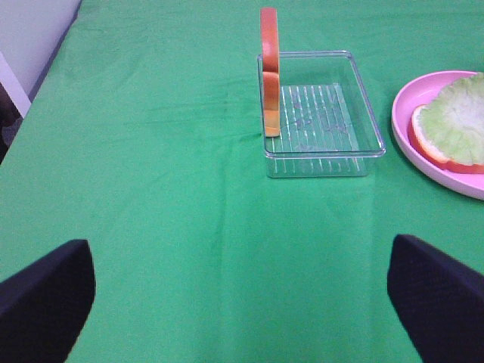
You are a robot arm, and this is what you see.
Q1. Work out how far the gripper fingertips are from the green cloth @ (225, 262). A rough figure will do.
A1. approximately 27 cm

